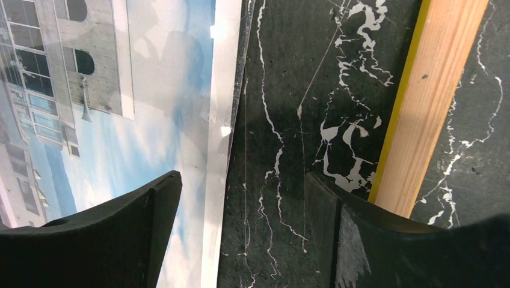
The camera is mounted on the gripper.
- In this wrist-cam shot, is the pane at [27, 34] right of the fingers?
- no
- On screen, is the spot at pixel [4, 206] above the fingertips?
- No.
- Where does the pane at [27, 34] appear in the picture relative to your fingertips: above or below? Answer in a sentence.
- In the picture, the pane at [27, 34] is above the fingertips.
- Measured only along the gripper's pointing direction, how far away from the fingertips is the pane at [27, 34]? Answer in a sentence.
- The axial distance from the jaws to the pane at [27, 34] is 112 mm.
